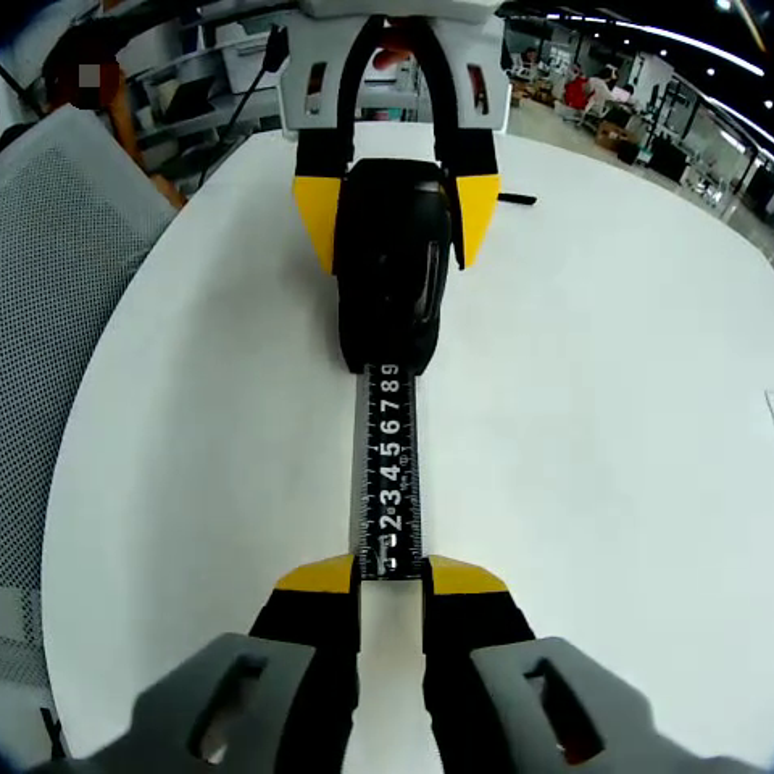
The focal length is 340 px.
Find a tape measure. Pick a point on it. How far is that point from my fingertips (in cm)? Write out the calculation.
Where the fingertips would meet: at (403, 555), depth: about 12.5 cm
Tape measure: at (391, 482), depth: about 13.0 cm
Forward = object depth - fingertip depth = 13.0 - 12.5 = 0.5 cm
Right of the fingertips: about -0.5 cm
Down from the fingertips: about -2.9 cm
Straight-line distance = sqrt(forward^2 + right^2 + down^2) = sqrt(0.5^2 + (-0.5)^2 + (-2.9)^2) = 3.0 cm
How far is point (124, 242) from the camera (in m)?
0.21
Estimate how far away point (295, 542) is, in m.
0.13
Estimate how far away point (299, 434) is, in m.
0.15
